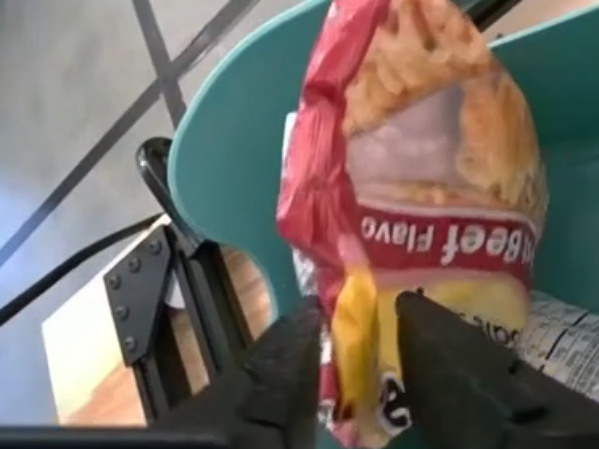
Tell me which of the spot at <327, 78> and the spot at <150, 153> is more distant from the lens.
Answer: the spot at <150, 153>
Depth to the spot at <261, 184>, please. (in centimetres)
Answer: 16.2 centimetres
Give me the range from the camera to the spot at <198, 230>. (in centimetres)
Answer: 16.1 centimetres
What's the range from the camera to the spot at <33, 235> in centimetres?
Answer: 210.1 centimetres
